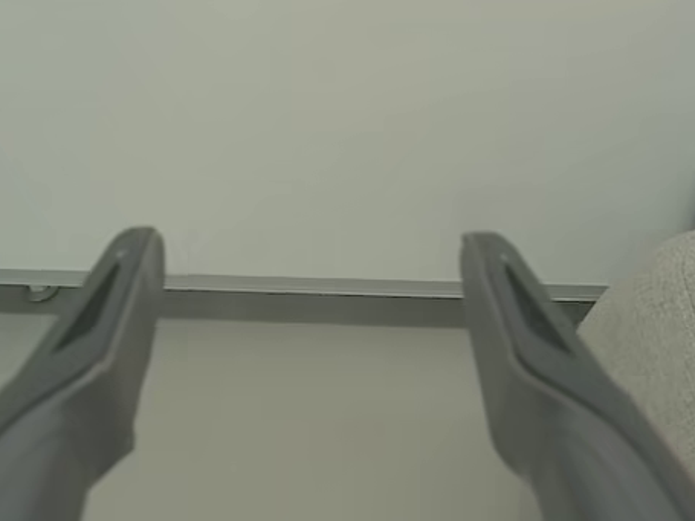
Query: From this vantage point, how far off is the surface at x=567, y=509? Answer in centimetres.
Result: I'd say 7.5 centimetres.
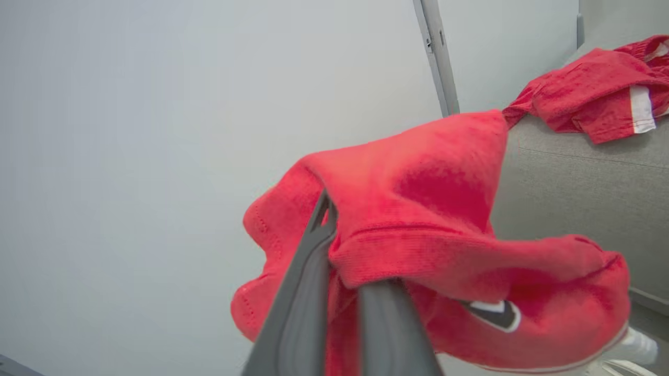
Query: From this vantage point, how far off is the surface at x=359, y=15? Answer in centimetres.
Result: I'd say 50.9 centimetres.
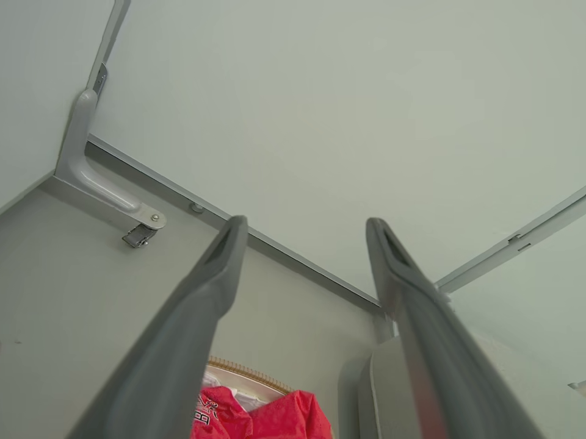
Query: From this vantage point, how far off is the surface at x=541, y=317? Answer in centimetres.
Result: I'd say 93.8 centimetres.
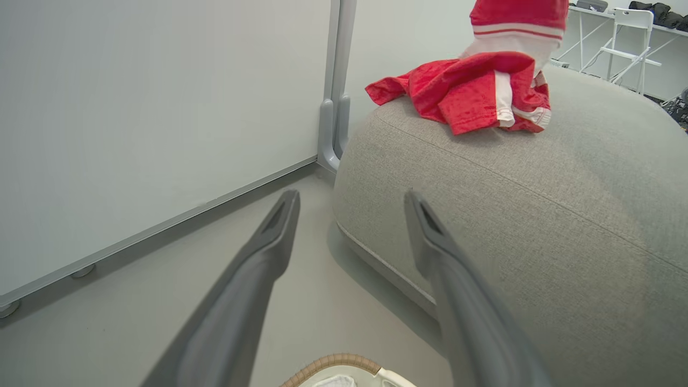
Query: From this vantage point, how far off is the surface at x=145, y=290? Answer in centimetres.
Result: I'd say 45.2 centimetres.
